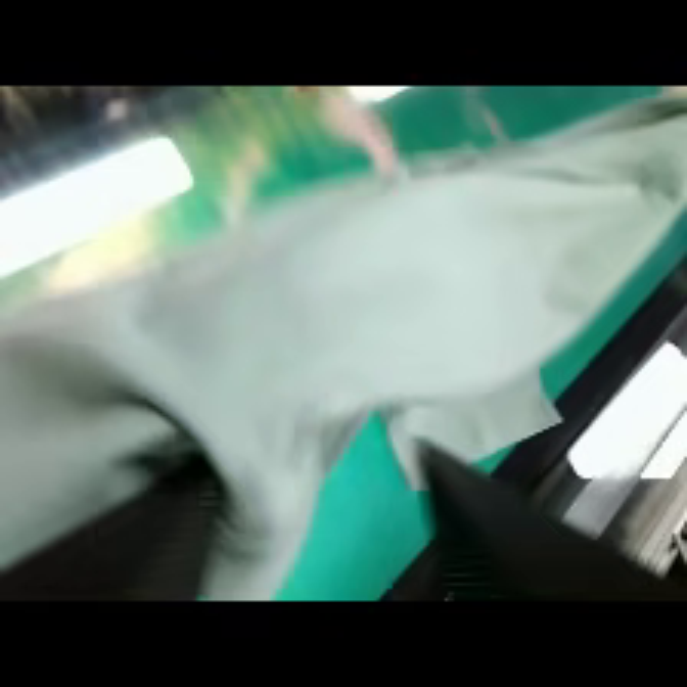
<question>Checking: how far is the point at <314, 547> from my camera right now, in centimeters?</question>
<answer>Roughly 48.7 cm.</answer>
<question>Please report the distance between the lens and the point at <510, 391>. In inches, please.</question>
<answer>Roughly 24.0 in from the viewpoint.</answer>
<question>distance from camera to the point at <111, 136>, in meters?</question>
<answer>That's 0.472 m.</answer>
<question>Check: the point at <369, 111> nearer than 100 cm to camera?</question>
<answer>Yes</answer>
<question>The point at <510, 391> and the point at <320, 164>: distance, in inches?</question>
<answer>Straight line: 9.5 in.</answer>
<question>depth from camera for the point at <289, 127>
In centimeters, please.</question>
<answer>54.5 cm or so.</answer>
